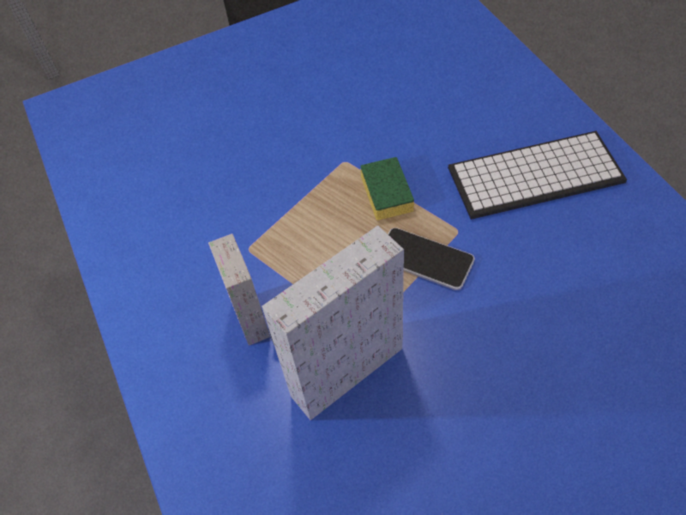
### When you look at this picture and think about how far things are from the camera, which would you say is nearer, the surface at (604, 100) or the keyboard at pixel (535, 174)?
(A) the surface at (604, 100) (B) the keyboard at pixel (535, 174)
(B)

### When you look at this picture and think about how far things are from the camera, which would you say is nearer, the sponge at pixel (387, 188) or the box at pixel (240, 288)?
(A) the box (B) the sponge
(A)

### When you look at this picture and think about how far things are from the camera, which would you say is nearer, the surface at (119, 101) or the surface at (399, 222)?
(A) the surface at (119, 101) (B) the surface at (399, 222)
(B)

